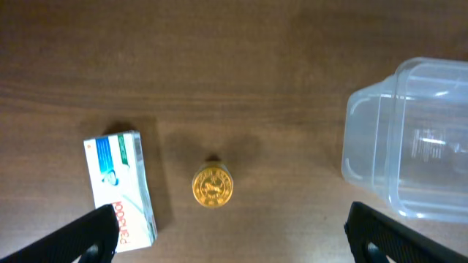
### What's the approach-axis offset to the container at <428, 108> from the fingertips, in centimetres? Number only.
21.3

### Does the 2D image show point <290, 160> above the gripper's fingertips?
yes

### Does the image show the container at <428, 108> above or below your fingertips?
above

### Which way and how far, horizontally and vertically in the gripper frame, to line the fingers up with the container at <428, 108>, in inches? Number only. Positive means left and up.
(-9.7, -1.3)

